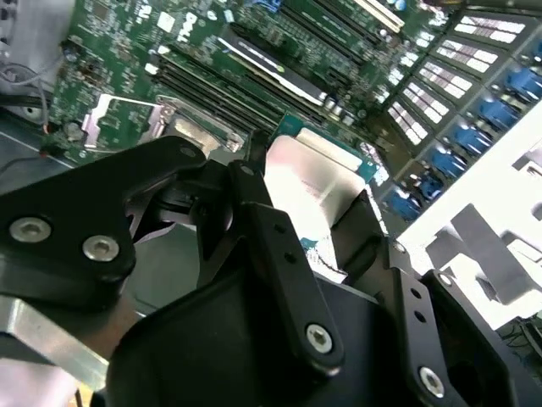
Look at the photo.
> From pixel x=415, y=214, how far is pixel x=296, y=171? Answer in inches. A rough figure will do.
5 inches
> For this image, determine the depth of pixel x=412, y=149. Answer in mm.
244 millimeters
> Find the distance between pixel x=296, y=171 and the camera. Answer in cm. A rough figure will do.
14 centimeters
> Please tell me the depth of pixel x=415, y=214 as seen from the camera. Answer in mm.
231 millimeters
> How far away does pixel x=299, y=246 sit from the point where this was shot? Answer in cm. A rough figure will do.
9 centimeters
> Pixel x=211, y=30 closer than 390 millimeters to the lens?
yes
